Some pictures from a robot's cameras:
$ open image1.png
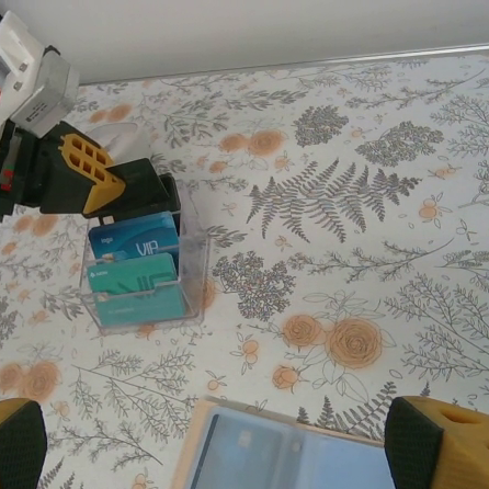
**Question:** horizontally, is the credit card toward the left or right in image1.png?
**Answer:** left

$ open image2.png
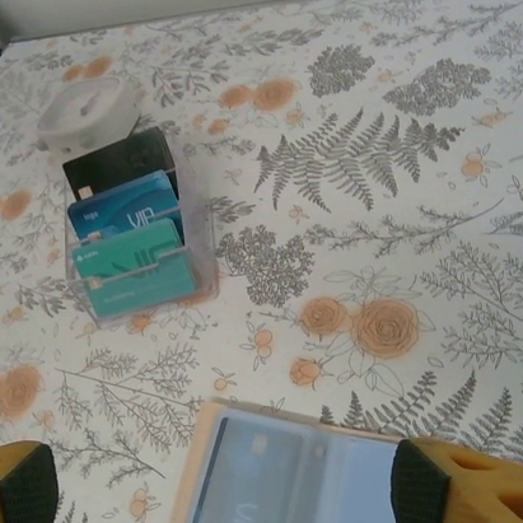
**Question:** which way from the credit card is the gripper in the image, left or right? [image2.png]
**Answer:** right

